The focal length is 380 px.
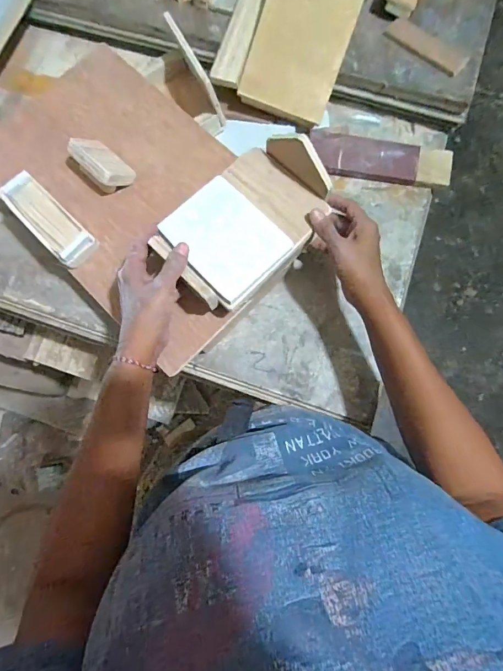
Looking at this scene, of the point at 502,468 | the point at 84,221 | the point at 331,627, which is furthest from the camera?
the point at 84,221

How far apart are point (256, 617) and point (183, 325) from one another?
0.963 feet

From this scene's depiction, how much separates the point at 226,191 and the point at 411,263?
270mm

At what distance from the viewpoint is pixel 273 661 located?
18.0 cm

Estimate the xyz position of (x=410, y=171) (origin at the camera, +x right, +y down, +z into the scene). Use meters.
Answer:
(0.217, -0.226, 0.520)

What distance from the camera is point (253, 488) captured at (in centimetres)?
27.0

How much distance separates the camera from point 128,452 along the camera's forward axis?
1.121 feet

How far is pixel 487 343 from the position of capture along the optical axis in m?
1.359

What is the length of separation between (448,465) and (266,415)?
17.5cm

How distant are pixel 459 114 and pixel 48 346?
0.744 meters

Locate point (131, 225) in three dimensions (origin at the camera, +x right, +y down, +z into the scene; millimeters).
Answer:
(-149, -138, 469)

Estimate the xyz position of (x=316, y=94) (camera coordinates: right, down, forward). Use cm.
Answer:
(8.9, -33.2, 51.3)

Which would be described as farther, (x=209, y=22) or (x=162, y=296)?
(x=209, y=22)

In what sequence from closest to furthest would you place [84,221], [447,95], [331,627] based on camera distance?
[331,627] < [84,221] < [447,95]

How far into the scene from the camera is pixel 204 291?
1.227ft

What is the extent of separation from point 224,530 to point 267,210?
0.318 m

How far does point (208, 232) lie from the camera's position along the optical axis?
42.8 cm

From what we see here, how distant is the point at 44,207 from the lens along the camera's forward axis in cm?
44.8

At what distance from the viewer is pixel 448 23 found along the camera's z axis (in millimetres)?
537

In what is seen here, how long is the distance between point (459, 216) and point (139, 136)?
136.0cm

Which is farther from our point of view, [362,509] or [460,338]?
[460,338]

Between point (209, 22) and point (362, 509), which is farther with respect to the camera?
point (209, 22)

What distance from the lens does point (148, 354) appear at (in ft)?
1.159
